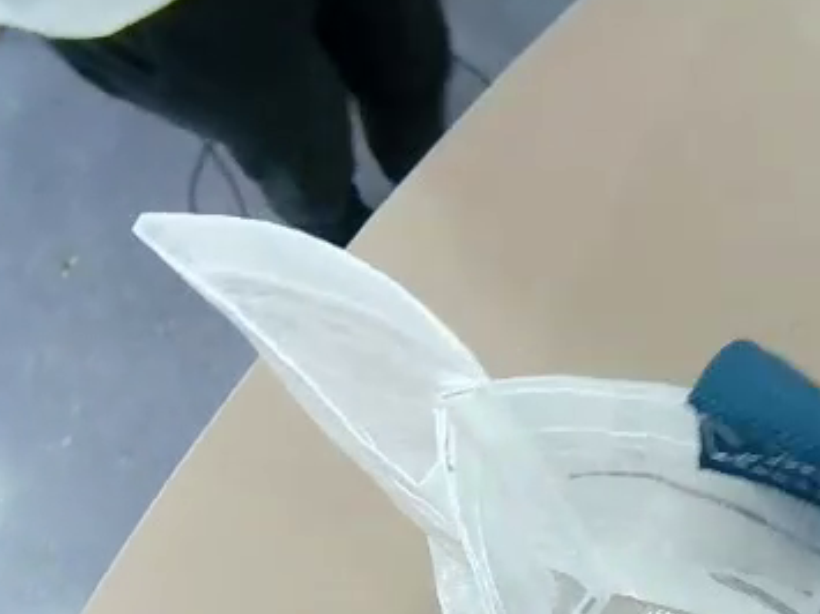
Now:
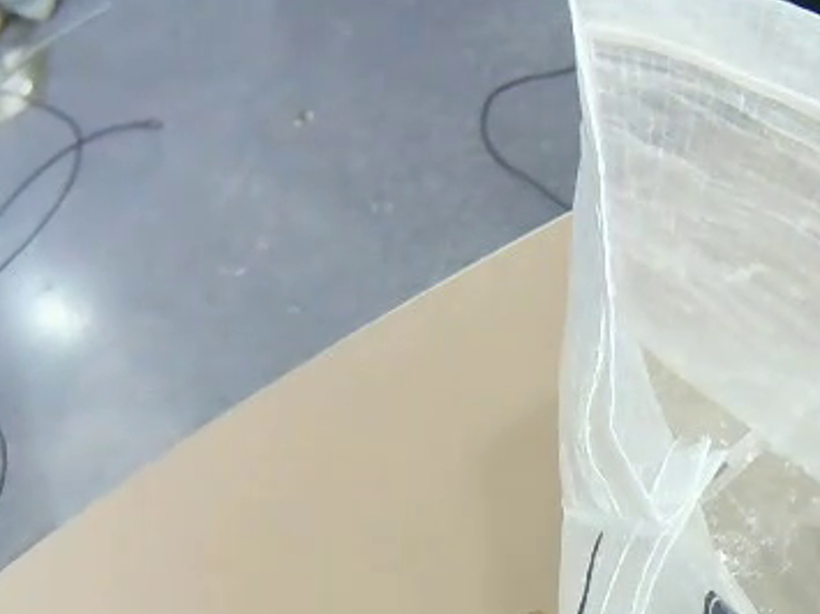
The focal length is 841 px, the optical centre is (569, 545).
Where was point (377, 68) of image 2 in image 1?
[119, 186]
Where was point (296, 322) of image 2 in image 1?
[134, 469]
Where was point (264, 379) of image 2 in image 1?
[127, 536]
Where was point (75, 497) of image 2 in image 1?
out of view
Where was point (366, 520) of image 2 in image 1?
out of view
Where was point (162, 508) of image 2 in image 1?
out of view
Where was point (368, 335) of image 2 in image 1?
out of view
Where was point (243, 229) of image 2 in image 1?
[55, 397]
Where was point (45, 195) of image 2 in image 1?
out of view
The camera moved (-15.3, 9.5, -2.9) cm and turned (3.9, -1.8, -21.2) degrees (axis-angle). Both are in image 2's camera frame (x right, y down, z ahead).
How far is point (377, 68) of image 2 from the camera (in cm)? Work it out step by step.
Match in image 1: (119, 186)
Lens distortion: too large to triangulate
Depth by eye ≈ 149.1 cm
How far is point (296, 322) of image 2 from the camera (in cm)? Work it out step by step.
Match in image 1: (134, 469)
Lens distortion: too large to triangulate
Depth by eye ≈ 140.4 cm
